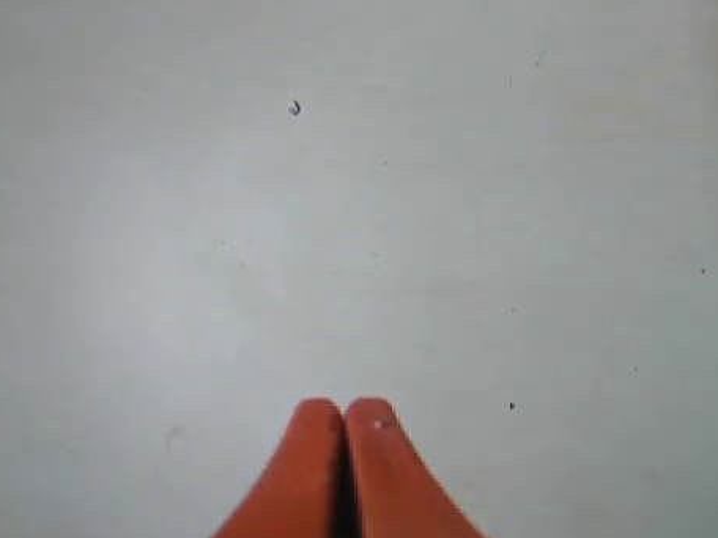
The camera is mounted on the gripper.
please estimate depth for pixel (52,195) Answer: Around 325 mm
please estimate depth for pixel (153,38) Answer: Around 330 mm
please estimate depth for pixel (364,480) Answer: Around 90 mm
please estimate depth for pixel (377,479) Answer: Around 90 mm
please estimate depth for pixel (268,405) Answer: Around 290 mm
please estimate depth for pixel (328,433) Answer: Around 102 mm
